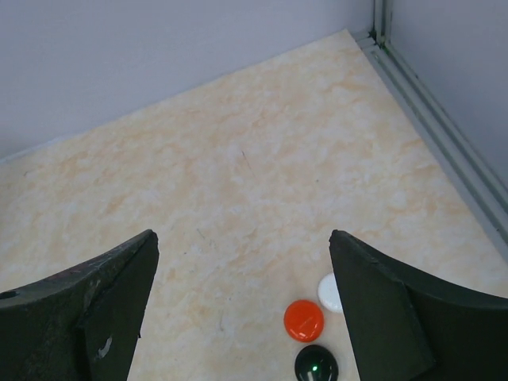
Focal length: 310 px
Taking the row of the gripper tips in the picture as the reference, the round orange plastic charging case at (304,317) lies below it.
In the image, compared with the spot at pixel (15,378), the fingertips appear higher.
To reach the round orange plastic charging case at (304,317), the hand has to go right.
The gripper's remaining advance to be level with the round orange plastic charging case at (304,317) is 1.7 in.
